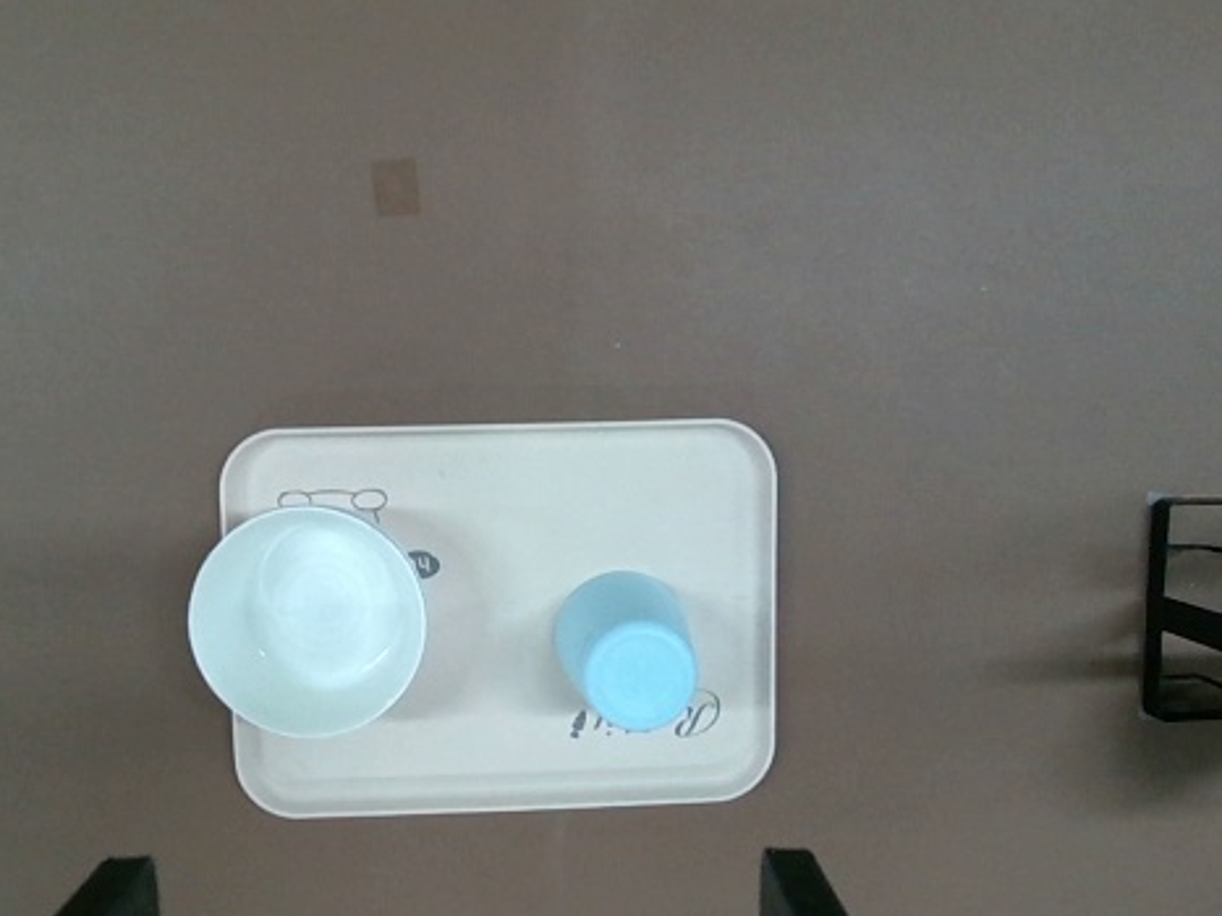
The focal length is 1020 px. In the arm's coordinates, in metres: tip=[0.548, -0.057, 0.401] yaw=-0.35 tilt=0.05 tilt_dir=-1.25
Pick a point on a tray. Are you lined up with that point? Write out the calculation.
Tray: at (506, 514)
Going straight down, the gripper lands at: (490, 509)
Offset right in the picture ≈ 0.008 m
Offset up in the picture ≈ -0.002 m
Picture right, in the arm's axes = (cos(yaw), sin(yaw)) = (cos(-0.35), sin(-0.35)) = (0.939, -0.343)
Picture up, in the arm's axes = (-sin(yaw), cos(yaw)) = (0.343, 0.939)
Move = offset right × picture right + offset up × picture up = 0.008 × (0.939, -0.343) + (-0.002) × (0.343, 0.939) = (0.007, -0.005) m
Target = tip + move = (0.548, -0.057) + (0.007, -0.005) = (0.555, -0.062) m
Length of the move = √(0.007² + (-0.005)²) = 0.009 m
Lined up (within 0.02 m)? 0.009 < 0.02, so yes
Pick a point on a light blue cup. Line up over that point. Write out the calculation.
Light blue cup: at (621, 632)
Going straight down, the gripper lands at: (490, 509)
Offset right in the picture ≈ 0.062 m
Offset up in the picture ≈ -0.048 m
Picture right, in the arm's axes = (cos(yaw), sin(yaw)) = (cos(-0.35), sin(-0.35)) = (0.939, -0.343)
Picture up, in the arm's axes = (-sin(yaw), cos(yaw)) = (0.343, 0.939)
Move = offset right × picture right + offset up × picture up = 0.062 × (0.939, -0.343) + (-0.048) × (0.343, 0.939) = (0.042, -0.066) m
Target = tip + move = (0.548, -0.057) + (0.042, -0.066) = (0.590, -0.123) m
Length of the move = √(0.042² + (-0.066)²) = 0.078 m
Already lined up (within 0.02 m)? 0.078 ≥ 0.02, so no
